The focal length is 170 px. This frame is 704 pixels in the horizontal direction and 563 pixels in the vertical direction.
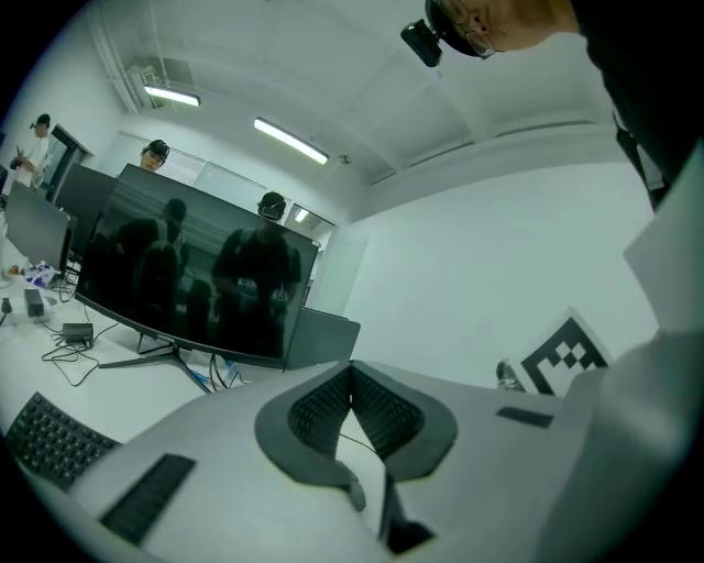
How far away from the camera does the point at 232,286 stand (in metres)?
0.345

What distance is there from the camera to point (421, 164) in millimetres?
2193

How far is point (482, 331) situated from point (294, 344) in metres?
1.197

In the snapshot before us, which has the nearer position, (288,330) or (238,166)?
(288,330)

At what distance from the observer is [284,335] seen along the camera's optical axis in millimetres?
417

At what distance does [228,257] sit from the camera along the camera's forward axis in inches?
13.26

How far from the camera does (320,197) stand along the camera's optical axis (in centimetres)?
280.9

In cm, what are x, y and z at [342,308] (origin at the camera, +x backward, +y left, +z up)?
(-239.3, 15.0, -41.7)

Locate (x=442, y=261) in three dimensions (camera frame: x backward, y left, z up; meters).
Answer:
(-1.382, -0.807, 0.169)

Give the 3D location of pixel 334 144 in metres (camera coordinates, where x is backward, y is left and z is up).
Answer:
(-2.497, 0.323, 2.445)

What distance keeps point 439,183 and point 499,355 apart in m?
2.137

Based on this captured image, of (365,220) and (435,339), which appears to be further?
(365,220)

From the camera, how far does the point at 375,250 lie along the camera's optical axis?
219.6 cm

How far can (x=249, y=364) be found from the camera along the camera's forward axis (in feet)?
1.516

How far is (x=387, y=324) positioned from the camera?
166.5 centimetres

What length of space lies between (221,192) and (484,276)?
133.72 inches

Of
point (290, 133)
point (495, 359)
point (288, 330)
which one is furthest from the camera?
point (290, 133)

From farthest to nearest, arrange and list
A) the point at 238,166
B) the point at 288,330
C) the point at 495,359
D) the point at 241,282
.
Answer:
the point at 238,166 > the point at 495,359 > the point at 288,330 > the point at 241,282

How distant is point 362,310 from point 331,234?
1.722m

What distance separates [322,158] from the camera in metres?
1.993

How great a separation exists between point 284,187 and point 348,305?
86.70 inches

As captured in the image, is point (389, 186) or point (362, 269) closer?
point (362, 269)

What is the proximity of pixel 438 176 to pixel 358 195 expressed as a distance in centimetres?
166.1
